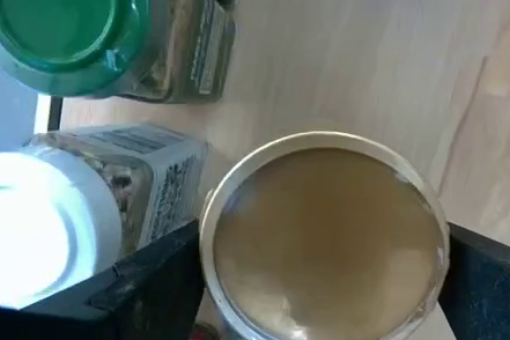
**Question:** The distance from the gripper fingertips to the green-lidded jar at pixel (102, 27) is what?
A. 8 inches
B. 3 inches
C. 2 inches
D. 5 inches
**Answer:** B

**Question:** Which one's closer to the fingers, the white-lidded jar at pixel (36, 227) or the tan-lidded jar at pixel (326, 228)?
A. the tan-lidded jar
B. the white-lidded jar
**Answer:** A

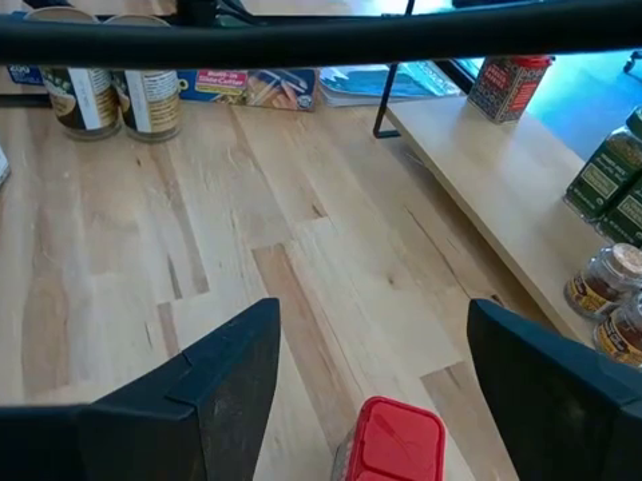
**Question:** The distance from the gripper fingertips to the boxy red-lidded spice tin at pixel (391, 449) is what?
A. 20 inches
B. 6 inches
C. 11 inches
D. 39 inches
**Answer:** B

**Question:** Which one's closer to the fingers, the green-lidded jar at pixel (635, 146) or the tan-lidded jar at pixel (614, 275)?
A. the green-lidded jar
B. the tan-lidded jar
**Answer:** B

